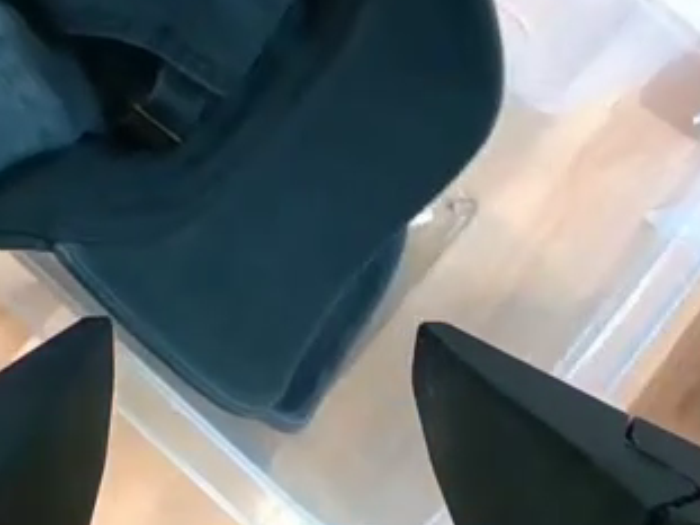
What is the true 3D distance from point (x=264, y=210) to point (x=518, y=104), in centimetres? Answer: 17.8 cm
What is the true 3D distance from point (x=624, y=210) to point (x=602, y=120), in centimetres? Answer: 4.5 cm
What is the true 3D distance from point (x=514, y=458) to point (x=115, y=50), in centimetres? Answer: 16.3 cm
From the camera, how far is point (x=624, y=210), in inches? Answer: 14.7 in
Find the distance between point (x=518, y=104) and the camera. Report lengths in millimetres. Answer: 370 mm
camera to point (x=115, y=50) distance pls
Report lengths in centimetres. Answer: 19.8 cm
